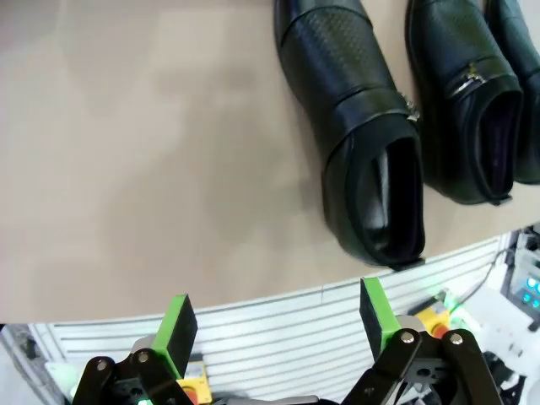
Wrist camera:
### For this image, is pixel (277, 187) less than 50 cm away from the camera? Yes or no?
Yes

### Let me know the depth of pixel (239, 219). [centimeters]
Maybe 27.5 cm.

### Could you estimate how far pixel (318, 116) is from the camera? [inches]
Close to 8.3 in.

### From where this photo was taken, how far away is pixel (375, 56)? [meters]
About 0.201 m from the camera.

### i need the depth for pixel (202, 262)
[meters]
Close to 0.279 m.

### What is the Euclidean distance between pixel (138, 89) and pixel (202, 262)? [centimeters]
About 16.4 cm, straight-line.

